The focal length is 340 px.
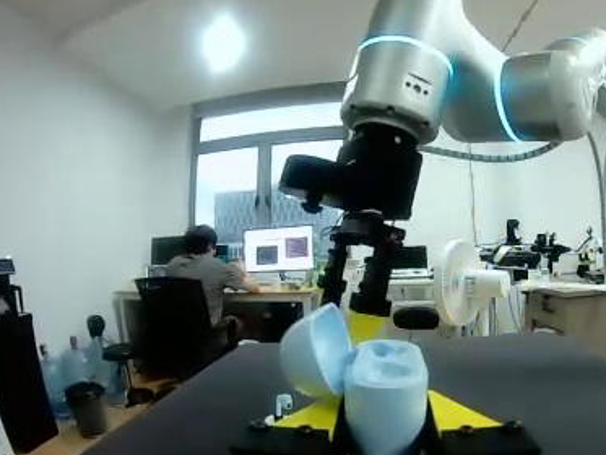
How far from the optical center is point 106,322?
7.211ft

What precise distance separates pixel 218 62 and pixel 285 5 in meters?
0.817

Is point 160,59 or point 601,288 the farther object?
point 160,59

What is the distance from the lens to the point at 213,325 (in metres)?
1.742

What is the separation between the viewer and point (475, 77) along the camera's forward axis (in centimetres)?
29.7

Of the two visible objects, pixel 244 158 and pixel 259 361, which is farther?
pixel 244 158

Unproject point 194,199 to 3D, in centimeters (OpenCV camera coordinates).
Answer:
(-110.6, -29.9, 332.8)

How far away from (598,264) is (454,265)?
154.8cm

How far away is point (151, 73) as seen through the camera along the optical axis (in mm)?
2464

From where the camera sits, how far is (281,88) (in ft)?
9.984

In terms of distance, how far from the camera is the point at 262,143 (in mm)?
3188

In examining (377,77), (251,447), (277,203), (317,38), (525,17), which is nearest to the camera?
(251,447)

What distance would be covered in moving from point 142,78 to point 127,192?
3.119 feet

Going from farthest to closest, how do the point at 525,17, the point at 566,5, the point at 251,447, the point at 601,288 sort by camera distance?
the point at 525,17
the point at 566,5
the point at 601,288
the point at 251,447

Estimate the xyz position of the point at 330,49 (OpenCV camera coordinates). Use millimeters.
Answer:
(141, -1374, 2389)

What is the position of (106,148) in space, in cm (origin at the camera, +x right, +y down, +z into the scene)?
(-160.3, -65.1, 236.7)

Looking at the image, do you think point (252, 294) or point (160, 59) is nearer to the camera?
point (252, 294)

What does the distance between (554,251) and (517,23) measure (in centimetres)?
163.8

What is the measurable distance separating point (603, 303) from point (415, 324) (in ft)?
3.355

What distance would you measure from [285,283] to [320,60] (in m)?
1.748

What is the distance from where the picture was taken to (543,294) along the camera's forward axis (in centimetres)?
131.8

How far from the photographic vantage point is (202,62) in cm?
245.1

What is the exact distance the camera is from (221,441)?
0.297 m
